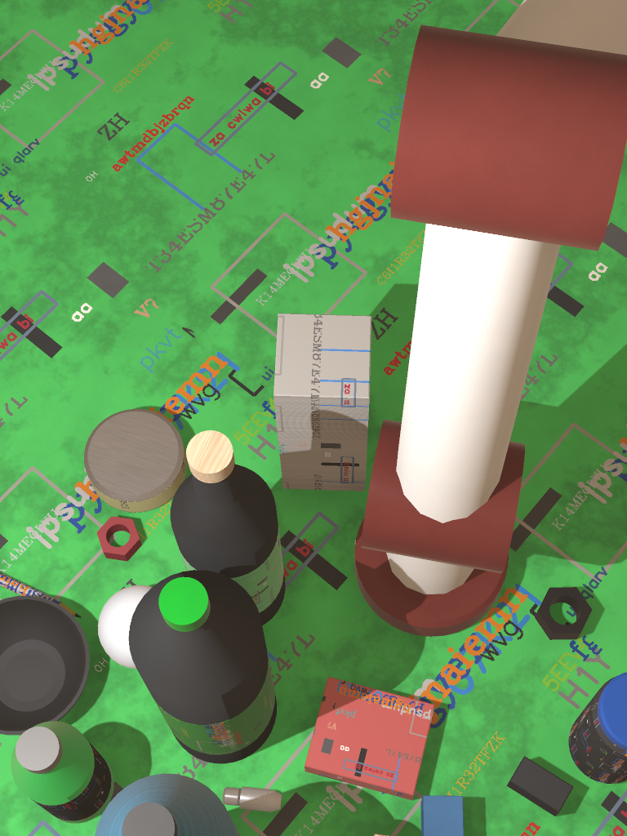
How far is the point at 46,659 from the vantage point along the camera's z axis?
45.10 inches

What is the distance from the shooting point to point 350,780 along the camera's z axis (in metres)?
1.088

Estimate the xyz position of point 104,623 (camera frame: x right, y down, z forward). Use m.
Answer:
(-0.164, 0.162, 1.104)

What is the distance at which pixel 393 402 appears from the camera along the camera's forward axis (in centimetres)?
123.7

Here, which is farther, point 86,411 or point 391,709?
point 86,411

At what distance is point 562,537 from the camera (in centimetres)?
118.4

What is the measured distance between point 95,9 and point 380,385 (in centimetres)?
50.6

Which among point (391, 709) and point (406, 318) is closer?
point (391, 709)

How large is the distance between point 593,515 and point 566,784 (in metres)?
0.234

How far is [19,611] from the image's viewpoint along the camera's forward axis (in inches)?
44.83

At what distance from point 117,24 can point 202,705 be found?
77.4cm

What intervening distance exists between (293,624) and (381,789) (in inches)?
6.03

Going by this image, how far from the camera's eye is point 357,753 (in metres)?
1.089

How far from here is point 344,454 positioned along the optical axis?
3.699 ft

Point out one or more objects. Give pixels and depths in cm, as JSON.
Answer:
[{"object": "plug", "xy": [252, 798], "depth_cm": 108.6}, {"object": "block", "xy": [540, 786], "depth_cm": 107.7}]

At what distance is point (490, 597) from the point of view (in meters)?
1.129

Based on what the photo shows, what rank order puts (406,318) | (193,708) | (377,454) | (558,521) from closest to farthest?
(193,708) → (377,454) → (558,521) → (406,318)

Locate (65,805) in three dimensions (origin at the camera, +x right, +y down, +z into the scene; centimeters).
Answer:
(-18.0, 28.1, 101.5)
